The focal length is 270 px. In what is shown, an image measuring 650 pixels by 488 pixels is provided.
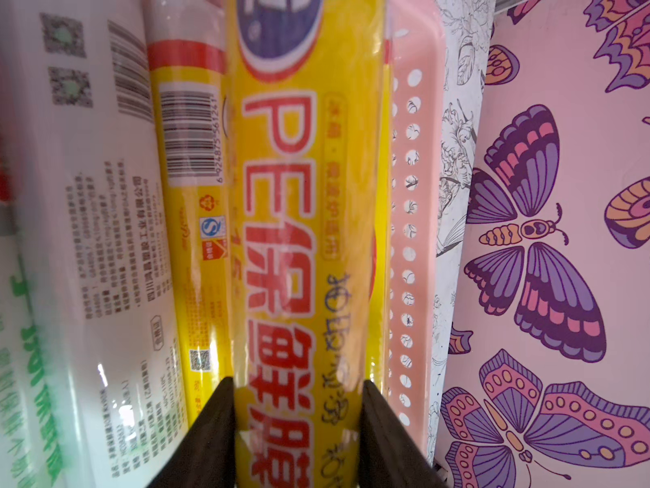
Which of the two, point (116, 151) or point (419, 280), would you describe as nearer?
point (116, 151)

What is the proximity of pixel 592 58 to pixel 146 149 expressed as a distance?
0.51 meters

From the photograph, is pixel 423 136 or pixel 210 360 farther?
pixel 423 136

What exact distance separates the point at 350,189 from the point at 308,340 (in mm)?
31

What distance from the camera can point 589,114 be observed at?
369mm

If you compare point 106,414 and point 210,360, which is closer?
point 106,414

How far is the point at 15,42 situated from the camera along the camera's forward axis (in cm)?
6.5

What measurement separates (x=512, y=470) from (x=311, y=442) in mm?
520

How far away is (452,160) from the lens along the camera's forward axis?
0.36 metres

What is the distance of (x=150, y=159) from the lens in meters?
0.10

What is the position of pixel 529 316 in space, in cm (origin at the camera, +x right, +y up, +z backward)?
(28.0, -9.4, -41.2)

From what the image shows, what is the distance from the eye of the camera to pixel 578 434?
37.9 centimetres

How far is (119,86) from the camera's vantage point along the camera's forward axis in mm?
86

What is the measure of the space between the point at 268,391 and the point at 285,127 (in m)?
0.05

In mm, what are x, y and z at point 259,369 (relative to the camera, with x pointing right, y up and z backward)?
(-15, -26, -61)

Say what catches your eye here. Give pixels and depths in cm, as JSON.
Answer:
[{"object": "long yellow plastic-wrap roll", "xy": [301, 212], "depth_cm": 5.5}]

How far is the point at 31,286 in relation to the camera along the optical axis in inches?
3.04

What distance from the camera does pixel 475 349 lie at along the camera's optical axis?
457mm
